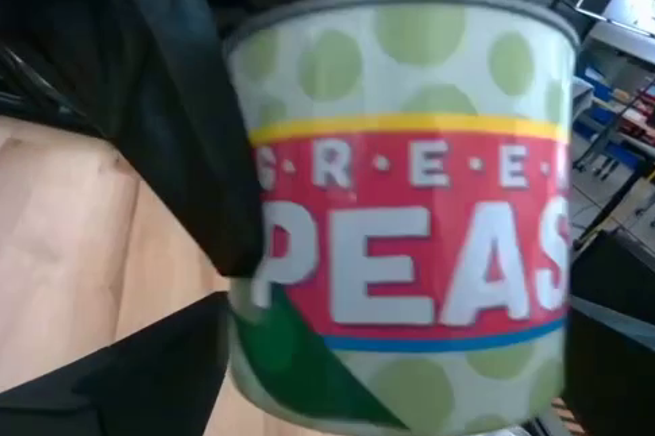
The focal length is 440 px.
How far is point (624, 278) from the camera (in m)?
2.221
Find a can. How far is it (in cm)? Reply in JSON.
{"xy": [403, 81], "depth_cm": 5.5}
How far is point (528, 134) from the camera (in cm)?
5.9
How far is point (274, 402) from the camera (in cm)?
6.9
